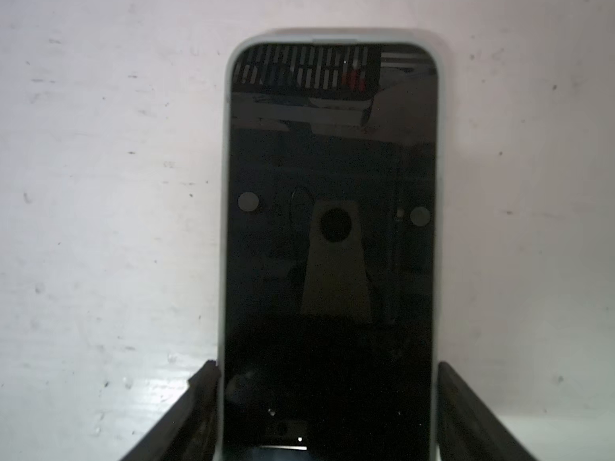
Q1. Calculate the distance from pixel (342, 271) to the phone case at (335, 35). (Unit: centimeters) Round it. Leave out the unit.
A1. 8

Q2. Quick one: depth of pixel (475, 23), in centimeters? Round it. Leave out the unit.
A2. 9

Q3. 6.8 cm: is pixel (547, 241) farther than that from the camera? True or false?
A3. True.

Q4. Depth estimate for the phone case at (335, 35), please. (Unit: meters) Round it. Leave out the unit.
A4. 0.10

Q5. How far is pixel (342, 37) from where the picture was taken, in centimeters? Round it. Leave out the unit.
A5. 10

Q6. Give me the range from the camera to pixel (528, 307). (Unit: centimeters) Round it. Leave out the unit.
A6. 10

